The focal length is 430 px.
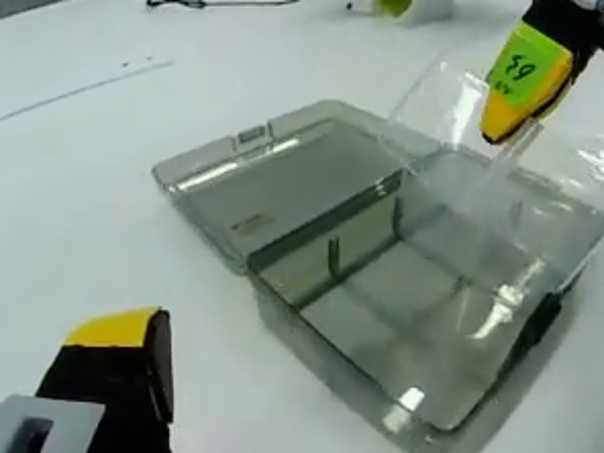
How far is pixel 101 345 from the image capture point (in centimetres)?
8.7

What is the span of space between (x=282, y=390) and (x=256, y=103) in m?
0.289

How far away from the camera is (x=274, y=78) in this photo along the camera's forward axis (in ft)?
1.471

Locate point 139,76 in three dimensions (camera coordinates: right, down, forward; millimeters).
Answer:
(-198, -162, 463)

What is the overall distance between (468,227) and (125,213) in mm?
232

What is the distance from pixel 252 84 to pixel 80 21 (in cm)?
49.1

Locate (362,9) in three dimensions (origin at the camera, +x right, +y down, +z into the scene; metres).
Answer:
(0.096, -0.376, 0.677)

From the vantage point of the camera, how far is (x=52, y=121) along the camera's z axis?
383mm

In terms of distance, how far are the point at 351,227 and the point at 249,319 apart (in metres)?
0.075

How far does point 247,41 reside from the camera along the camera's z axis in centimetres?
54.4

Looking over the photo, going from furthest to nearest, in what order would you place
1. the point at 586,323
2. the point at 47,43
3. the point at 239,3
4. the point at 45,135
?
1. the point at 239,3
2. the point at 47,43
3. the point at 45,135
4. the point at 586,323

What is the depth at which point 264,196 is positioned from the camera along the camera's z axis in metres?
0.257

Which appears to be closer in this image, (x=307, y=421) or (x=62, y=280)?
(x=307, y=421)

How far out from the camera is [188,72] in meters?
0.464

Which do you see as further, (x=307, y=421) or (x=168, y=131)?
(x=168, y=131)

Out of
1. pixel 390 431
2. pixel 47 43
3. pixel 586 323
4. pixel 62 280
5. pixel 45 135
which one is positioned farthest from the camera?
pixel 47 43

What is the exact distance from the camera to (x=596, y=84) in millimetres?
445

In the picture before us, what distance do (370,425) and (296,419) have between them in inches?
1.25

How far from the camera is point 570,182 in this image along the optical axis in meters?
0.296

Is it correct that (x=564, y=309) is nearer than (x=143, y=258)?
Yes

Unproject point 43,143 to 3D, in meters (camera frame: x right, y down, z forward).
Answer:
(-0.249, -0.059, 0.352)

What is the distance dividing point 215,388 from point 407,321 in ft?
0.336

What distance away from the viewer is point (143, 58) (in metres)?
0.504
